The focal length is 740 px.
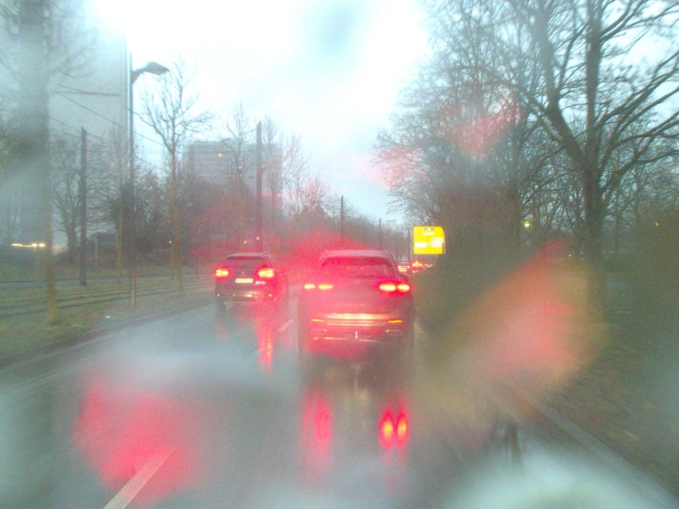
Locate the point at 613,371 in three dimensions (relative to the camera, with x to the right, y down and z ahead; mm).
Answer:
(3406, 1382, 9162)

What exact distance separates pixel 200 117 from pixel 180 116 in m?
0.97

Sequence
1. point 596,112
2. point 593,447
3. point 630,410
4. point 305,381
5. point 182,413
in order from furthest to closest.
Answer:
point 596,112, point 305,381, point 182,413, point 630,410, point 593,447

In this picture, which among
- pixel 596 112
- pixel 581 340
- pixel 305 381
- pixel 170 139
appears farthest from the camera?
pixel 170 139

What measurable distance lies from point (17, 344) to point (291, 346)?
4.28 m

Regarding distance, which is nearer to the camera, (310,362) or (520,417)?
(520,417)

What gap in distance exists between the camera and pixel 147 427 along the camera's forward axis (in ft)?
22.2

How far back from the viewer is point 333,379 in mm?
10764

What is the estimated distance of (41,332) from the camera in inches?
512

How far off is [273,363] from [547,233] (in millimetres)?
61356

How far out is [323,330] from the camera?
10.8 m

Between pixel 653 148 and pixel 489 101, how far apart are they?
8.78m

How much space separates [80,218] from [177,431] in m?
63.0

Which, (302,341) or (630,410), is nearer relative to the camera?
(630,410)

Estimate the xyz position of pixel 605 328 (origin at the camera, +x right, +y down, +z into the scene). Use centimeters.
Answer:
(518, 138, 1440)

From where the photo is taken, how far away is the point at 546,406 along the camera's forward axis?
7.08 meters

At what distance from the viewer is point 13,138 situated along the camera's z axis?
115ft

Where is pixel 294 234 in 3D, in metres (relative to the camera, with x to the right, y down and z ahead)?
(-0.67, -0.27, 10.89)

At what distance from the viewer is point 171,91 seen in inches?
978

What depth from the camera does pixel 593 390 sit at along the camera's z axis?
25.8ft

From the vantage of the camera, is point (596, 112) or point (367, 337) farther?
point (596, 112)

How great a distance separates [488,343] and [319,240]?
323 cm

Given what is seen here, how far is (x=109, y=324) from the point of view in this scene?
1537cm
